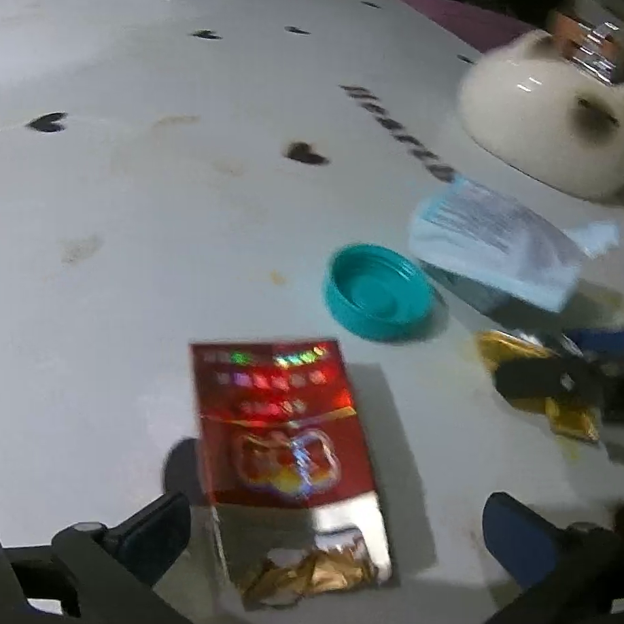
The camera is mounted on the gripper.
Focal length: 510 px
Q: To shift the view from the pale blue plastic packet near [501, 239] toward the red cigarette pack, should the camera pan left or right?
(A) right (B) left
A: B
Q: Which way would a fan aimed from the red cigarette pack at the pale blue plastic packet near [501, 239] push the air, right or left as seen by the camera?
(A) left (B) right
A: B
